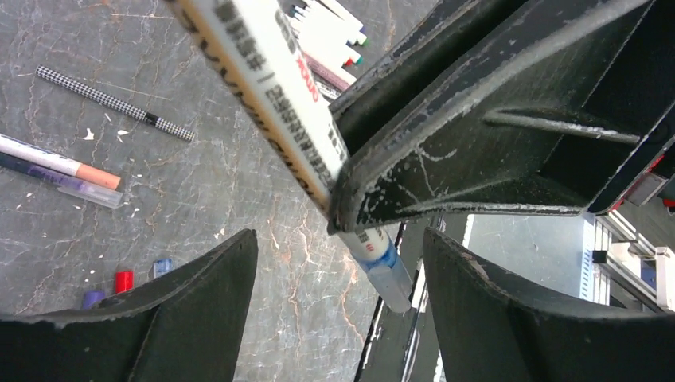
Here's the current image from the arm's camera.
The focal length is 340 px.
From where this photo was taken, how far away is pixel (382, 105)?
I'd say 65 mm.

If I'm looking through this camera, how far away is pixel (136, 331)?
Looks like 67 mm.

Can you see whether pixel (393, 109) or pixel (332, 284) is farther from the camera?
It would be pixel (332, 284).

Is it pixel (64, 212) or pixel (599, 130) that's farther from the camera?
Looks like pixel (64, 212).

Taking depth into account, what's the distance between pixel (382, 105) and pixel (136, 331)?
Around 65 mm.

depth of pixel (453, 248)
Looks like 117 mm.

